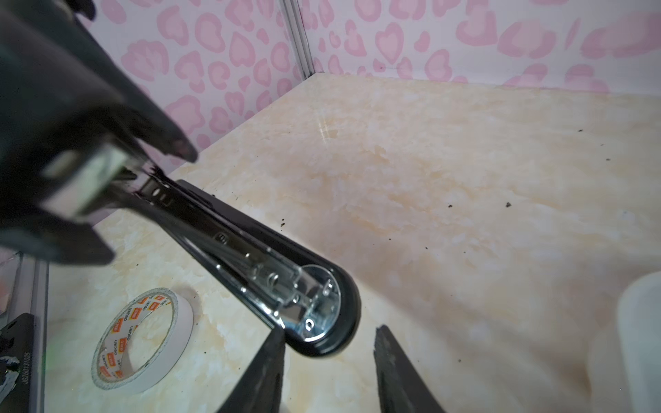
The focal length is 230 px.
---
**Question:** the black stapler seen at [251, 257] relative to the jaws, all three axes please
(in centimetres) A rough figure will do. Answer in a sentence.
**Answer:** In the end effector's own frame, reaching the black stapler seen at [251, 257] takes a move of 3 cm left, 2 cm up and 2 cm forward.

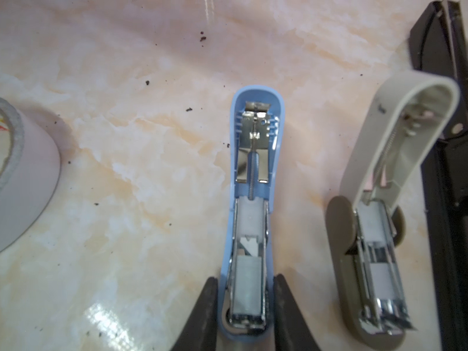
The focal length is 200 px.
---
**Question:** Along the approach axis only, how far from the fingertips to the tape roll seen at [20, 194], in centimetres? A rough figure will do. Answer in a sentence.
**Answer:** Along where the gripper points, the separation between its tips and the tape roll seen at [20, 194] is 2 cm.

